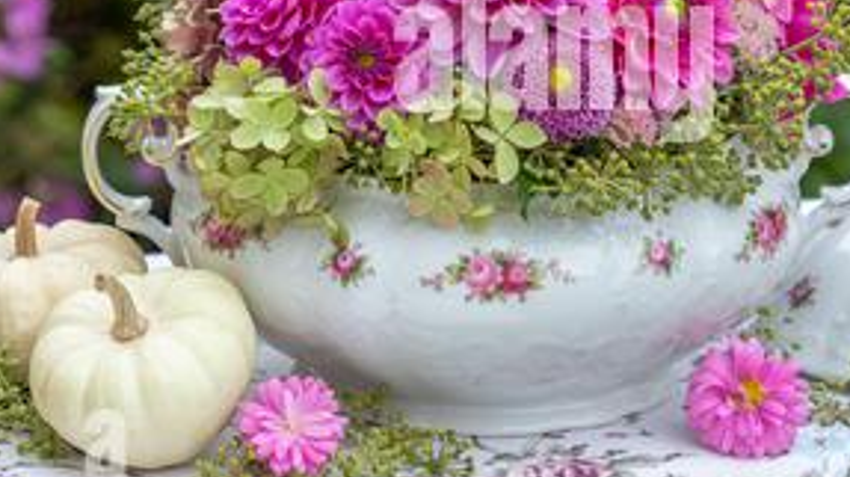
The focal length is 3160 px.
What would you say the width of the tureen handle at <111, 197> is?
About 0.03 meters

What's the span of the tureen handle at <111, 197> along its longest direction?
About 0.08 meters

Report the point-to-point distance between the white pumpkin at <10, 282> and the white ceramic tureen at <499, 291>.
About 0.21 meters

